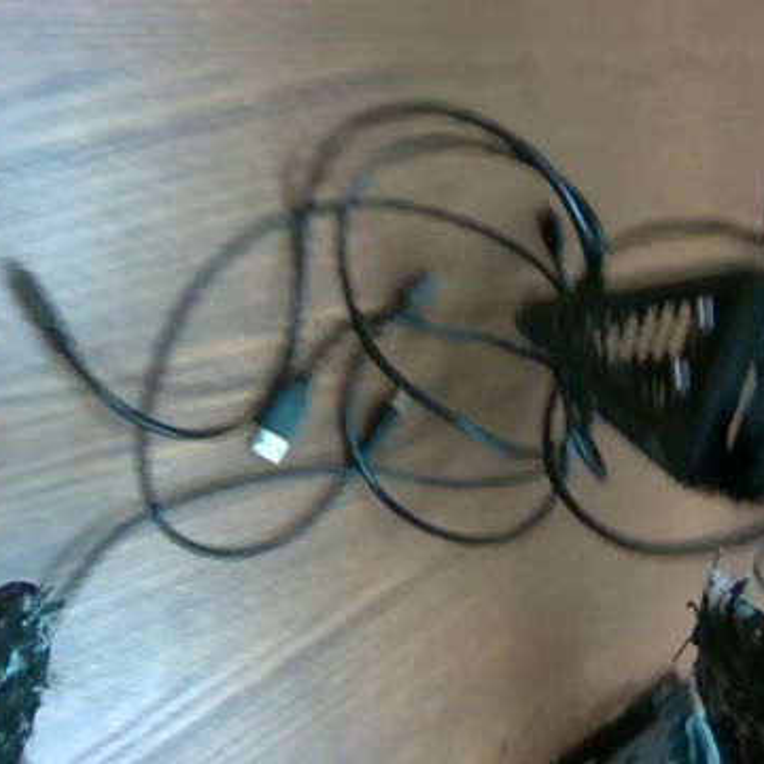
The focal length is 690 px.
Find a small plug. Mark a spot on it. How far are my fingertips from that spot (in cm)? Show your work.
Where the fingertips would meet: at (374, 627), depth ~ 9.5 cm
Small plug: at (279, 421), depth ~ 35.1 cm
Forward = object depth - fingertip depth = 35.1 - 9.5 = 25.6 cm
Right of the fingertips ~ -5.1 cm
Down from the fingertips ~ -1.5 cm
Distance = sqrt(forward**2 + right**2 + down**2) = sqrt(25.6**2 + (-5.1)**2 + (-1.5)**2) = 26.1 cm
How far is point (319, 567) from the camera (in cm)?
37.9
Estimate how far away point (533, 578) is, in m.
0.47
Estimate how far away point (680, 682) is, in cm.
57.9
